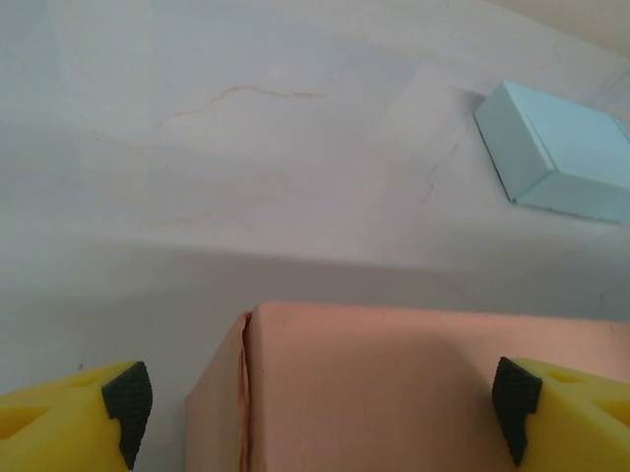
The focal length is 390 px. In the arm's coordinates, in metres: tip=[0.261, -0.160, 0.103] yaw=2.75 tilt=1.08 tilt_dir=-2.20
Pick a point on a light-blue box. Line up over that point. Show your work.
Light-blue box: pixel (558, 151)
Spot straight below the gripper: (321, 379)
Offset right in the picture ~ 0.220 m
Offset up in the picture ~ 0.198 m
Picture right, in the arm's axes = (cos(yaw), sin(yaw)) = (cos(2.75), sin(2.75)) = (-0.924, 0.382)
Picture up, in the arm's axes = (-sin(yaw), cos(yaw)) = (-0.382, -0.924)
Move = offset right * picture right + offset up * picture up = 0.220 * (-0.924, 0.382) + 0.198 * (-0.382, -0.924) = (-0.279, -0.099) m
New position = tip + move = (0.261, -0.160) + (-0.279, -0.099) = (-0.018, -0.259) m
Distance to move = sqrt((-0.279)**2 + (-0.099)**2) = 0.296 m
Lined up before the move (within 0.02 m)? 0.296 >= 0.02, so no
